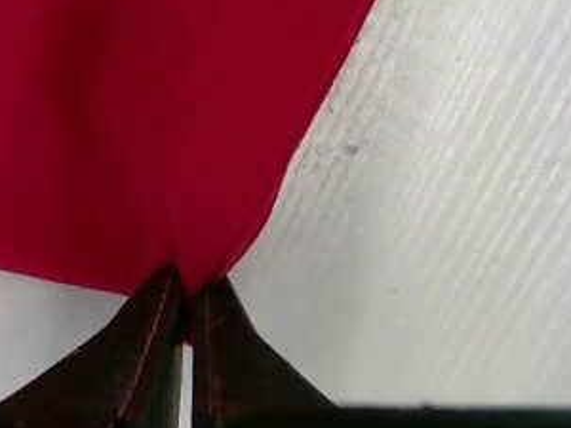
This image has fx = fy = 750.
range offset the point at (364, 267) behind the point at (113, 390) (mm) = 81
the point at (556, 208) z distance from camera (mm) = 171
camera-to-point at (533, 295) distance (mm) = 180
